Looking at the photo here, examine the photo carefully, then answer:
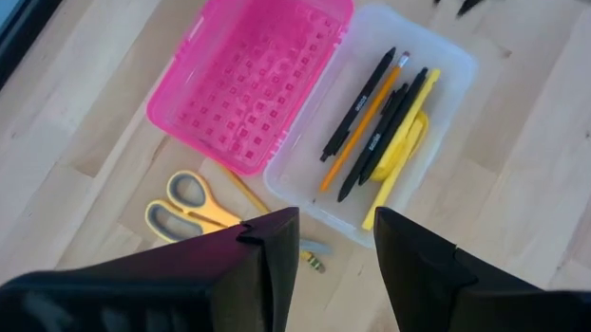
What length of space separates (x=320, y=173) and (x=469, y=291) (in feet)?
0.895

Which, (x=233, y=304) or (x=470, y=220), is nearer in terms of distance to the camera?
(x=233, y=304)

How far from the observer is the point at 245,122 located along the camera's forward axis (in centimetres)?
33.3

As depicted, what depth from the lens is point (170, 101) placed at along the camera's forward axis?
324 millimetres

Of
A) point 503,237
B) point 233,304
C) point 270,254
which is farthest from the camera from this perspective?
point 503,237

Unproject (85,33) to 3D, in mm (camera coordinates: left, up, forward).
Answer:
(238, 151, 350)

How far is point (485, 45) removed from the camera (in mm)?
343

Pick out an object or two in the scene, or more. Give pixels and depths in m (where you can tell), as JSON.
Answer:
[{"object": "yellow pencil", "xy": [357, 135], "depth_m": 0.325}, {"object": "yellow marker", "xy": [405, 149], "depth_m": 0.323}, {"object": "clear tray", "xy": [439, 70]}]

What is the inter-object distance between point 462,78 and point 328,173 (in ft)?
0.609

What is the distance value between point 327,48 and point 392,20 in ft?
0.273

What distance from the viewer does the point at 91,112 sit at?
33.8 centimetres

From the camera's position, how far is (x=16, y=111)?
33.9cm

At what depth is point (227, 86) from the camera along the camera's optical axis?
33.8 centimetres

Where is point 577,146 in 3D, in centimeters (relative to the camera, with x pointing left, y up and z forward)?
(-30.7, 2.1, 32.8)

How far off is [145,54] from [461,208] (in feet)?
1.261

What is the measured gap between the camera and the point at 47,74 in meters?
0.344

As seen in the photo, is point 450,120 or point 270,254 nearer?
point 270,254

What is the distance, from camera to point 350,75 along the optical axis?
340mm
